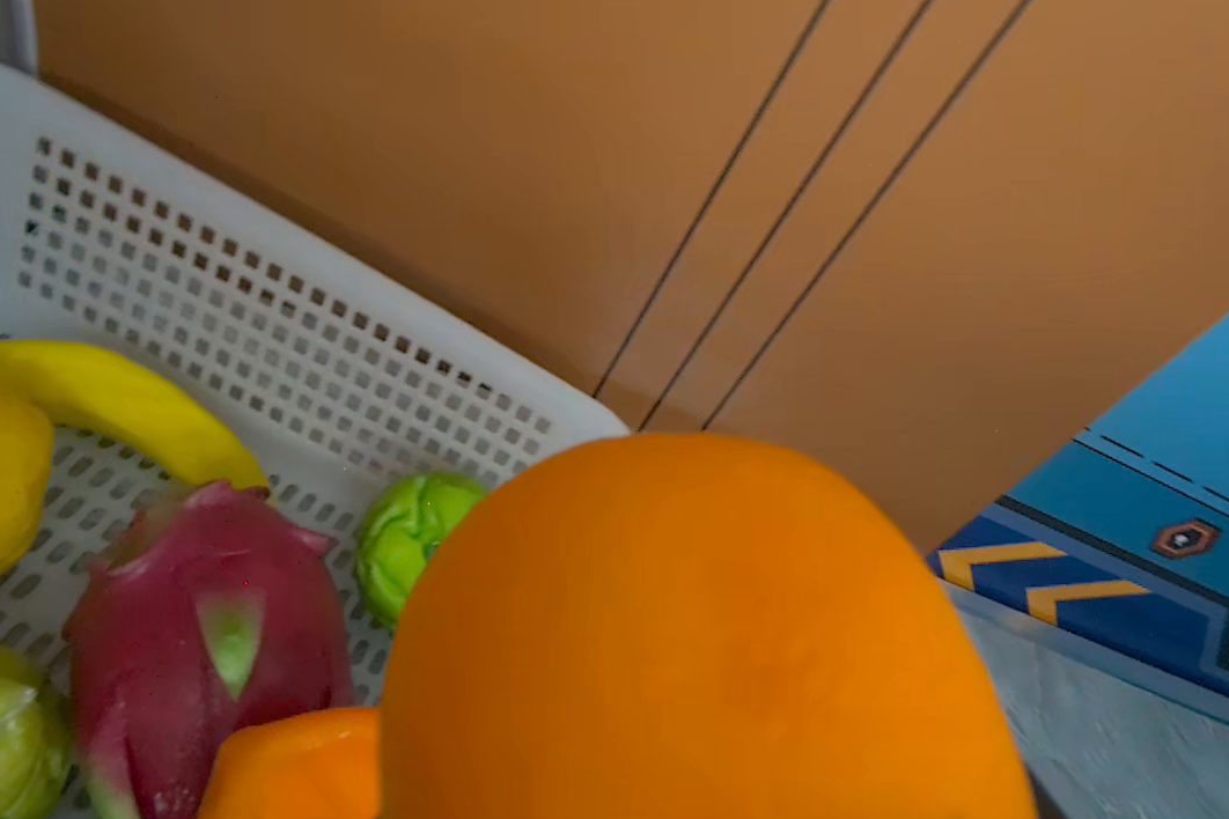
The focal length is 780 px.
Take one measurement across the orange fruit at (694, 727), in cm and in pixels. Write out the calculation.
Actual size ≈ 5.3 cm
Edges: (382, 727), (1007, 727)
Size in the image = 1007 − 382 = 625 px
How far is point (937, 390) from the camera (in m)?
0.475
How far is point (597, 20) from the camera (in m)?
0.347
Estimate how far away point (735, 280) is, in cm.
43.4
